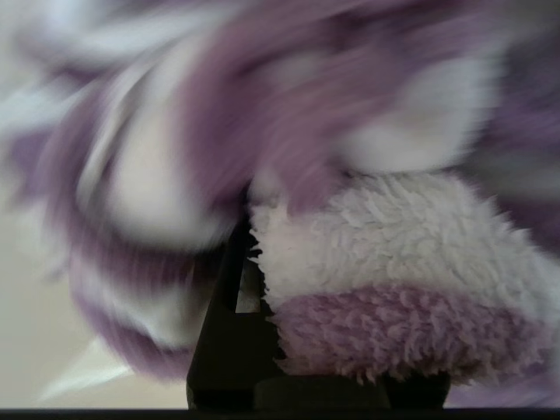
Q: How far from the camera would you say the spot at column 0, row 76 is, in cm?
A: 15 centimeters
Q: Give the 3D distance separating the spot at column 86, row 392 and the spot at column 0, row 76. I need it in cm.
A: 15 centimeters
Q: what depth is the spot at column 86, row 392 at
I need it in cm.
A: 18 centimeters
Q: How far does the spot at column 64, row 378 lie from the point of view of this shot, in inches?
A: 7 inches
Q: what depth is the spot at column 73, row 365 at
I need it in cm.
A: 18 centimeters
